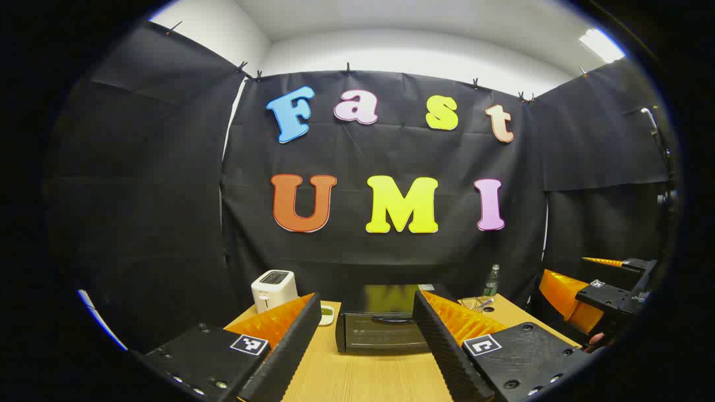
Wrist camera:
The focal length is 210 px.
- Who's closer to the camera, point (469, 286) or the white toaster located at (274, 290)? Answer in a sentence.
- Checking point (469, 286) against the white toaster located at (274, 290), the one with less depth is the white toaster located at (274, 290).
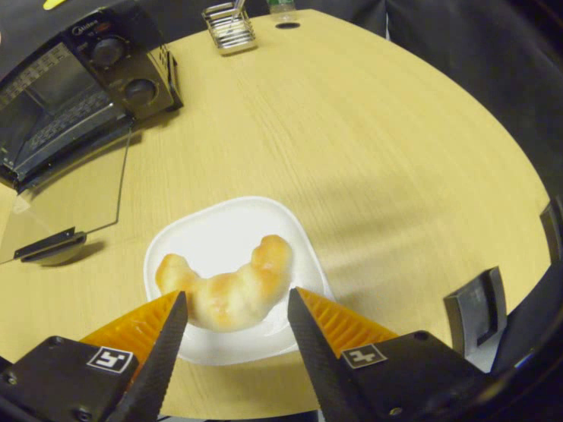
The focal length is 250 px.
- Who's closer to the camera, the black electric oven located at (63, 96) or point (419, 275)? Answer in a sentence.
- Checking the black electric oven located at (63, 96) against point (419, 275), the one with less depth is point (419, 275).
